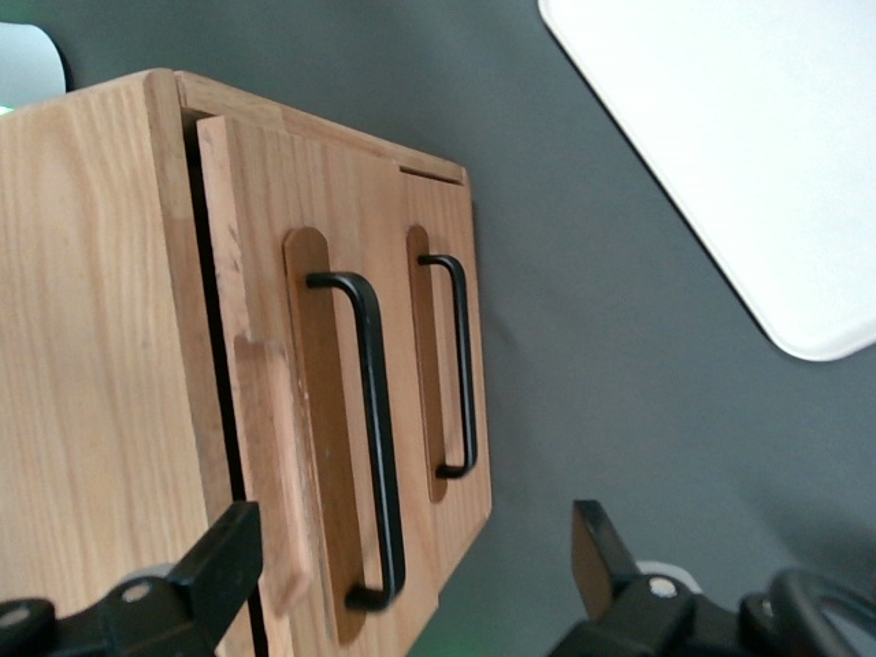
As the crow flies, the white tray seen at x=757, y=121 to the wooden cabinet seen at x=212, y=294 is 40 centimetres.
